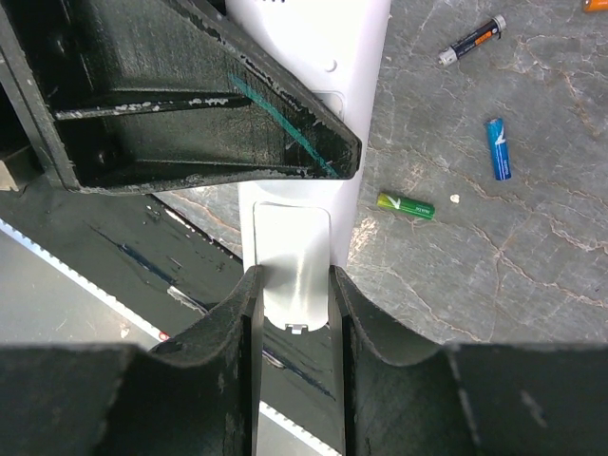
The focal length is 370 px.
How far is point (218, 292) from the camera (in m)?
0.34
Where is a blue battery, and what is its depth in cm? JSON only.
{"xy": [497, 140], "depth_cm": 25.1}
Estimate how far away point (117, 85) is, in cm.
10.0
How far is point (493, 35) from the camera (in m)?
0.24
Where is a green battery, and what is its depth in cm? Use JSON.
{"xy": [404, 204], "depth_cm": 27.7}
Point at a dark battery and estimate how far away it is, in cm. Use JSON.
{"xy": [495, 28], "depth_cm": 23.2}
